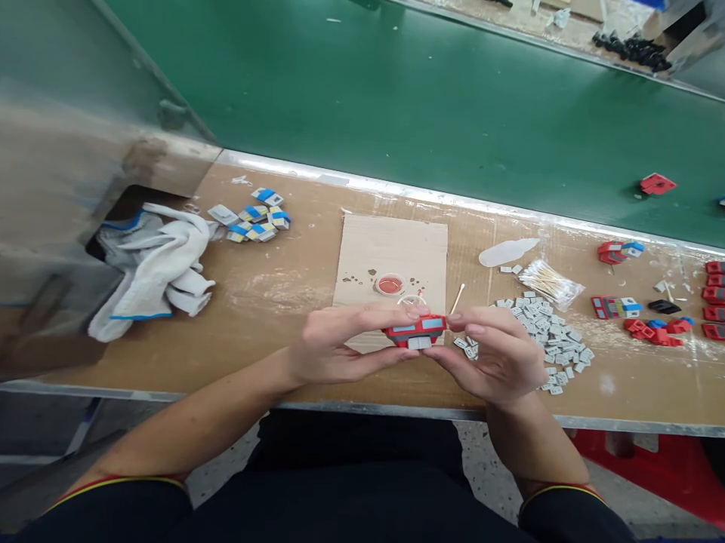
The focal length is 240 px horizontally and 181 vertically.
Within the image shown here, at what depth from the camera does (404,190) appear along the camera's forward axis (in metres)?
0.37

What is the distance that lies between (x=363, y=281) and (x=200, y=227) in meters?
0.21

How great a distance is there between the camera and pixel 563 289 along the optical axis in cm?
31.5

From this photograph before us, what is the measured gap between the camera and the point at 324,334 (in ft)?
0.55

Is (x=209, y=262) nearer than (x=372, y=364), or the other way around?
(x=372, y=364)

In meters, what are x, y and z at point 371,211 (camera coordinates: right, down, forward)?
(0.017, -0.121, 0.360)

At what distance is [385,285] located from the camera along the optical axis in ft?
1.06

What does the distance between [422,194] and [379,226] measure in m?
0.11

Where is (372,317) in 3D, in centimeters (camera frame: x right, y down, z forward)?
(0.8, 4.2, 16.4)

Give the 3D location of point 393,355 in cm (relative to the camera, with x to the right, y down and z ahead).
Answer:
(2.4, 8.4, 17.5)

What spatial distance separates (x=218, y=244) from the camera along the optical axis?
0.35 metres

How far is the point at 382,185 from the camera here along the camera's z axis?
0.38 metres

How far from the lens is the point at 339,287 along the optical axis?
32.9cm

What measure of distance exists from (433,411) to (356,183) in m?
0.44

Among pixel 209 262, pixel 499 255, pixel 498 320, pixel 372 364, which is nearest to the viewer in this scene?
pixel 498 320

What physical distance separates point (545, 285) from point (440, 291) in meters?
0.17

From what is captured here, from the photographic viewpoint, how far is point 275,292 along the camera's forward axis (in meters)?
0.33

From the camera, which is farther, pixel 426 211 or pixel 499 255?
pixel 426 211

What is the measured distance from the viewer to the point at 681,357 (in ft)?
1.02

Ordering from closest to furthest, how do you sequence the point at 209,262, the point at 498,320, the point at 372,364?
the point at 498,320 < the point at 372,364 < the point at 209,262

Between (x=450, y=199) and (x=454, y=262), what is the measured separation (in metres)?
0.14

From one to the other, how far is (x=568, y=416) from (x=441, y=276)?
1.053 ft
